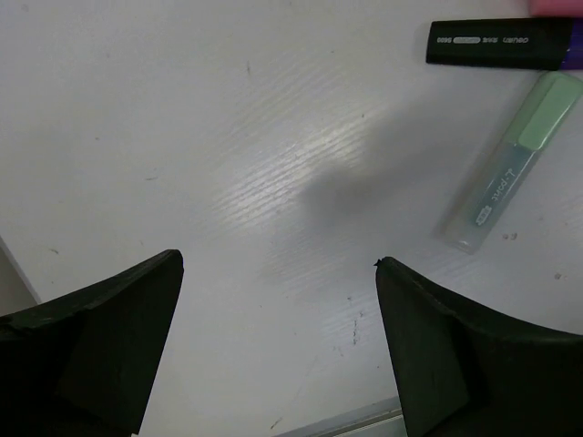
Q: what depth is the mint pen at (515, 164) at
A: about 222 mm
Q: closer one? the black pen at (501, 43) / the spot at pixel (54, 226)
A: the black pen at (501, 43)
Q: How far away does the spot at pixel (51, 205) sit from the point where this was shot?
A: about 312 mm
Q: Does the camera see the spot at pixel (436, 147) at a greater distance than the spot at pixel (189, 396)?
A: no
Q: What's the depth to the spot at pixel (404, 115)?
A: about 233 mm
